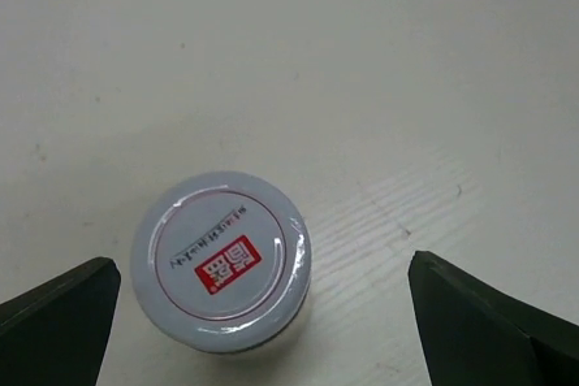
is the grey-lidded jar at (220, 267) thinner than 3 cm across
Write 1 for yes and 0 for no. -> 0
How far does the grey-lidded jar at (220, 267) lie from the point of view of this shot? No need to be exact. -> 17 cm from the camera.
